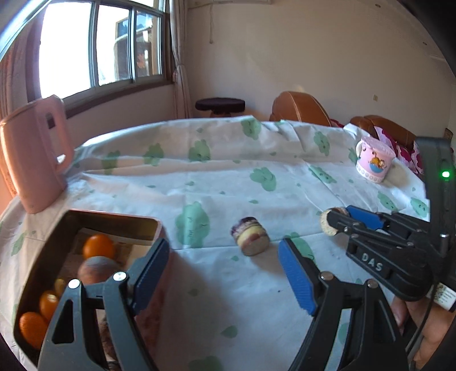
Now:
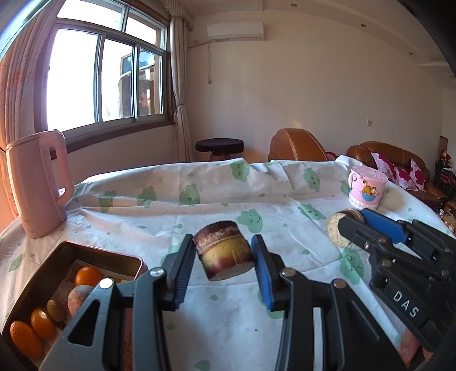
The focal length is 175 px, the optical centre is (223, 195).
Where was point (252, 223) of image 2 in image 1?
[266, 181]
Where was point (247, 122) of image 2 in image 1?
[249, 82]
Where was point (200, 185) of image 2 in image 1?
[210, 141]
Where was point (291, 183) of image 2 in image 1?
[302, 145]
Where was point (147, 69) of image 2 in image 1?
[144, 31]
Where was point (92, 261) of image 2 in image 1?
[99, 228]
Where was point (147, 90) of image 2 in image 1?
[145, 51]
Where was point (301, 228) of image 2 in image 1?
[314, 190]
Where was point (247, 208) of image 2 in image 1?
[259, 166]
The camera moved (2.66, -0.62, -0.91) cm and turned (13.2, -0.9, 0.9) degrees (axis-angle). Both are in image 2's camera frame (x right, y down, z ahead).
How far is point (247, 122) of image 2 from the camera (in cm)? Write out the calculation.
Same point in image 1: (249, 82)
Lens distortion: too large to triangulate
Depth by eye ~ 226.5 cm
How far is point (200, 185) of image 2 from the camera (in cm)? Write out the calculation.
Same point in image 1: (210, 141)
Lens distortion: small
With the camera's turn undone = (210, 141) rotated by (-13.2, 0.9, -0.9) degrees = (213, 183)
Parallax in x = 213 - 200 = 13 px
Pixels from centre = 213 - 223 = -10 px
Depth = (focal length * move right - pixels from centre * move ahead) / parallax = (175 * 2.66 - (-10) * (-0.91)) / 13 = (465.5 - 9.1) / 13 = 456.4 / 13 = 35.1 cm
